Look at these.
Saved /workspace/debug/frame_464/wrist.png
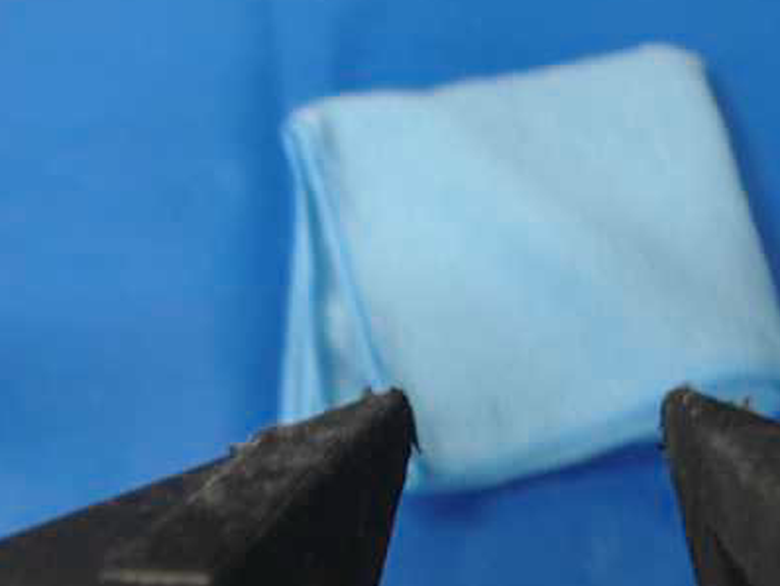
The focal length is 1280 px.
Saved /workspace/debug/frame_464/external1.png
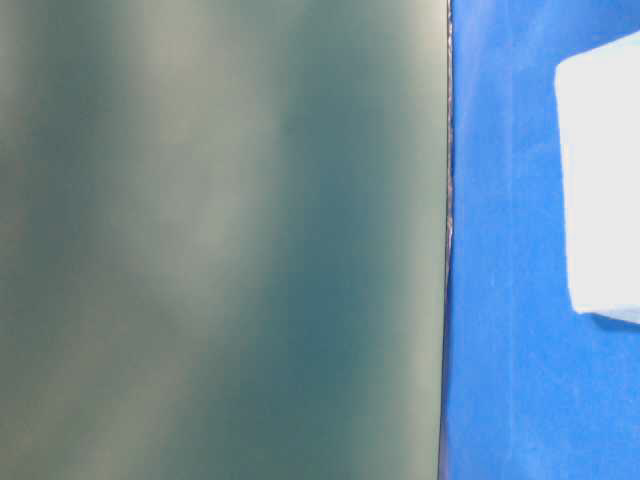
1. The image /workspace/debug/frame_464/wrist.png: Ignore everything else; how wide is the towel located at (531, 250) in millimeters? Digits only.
152
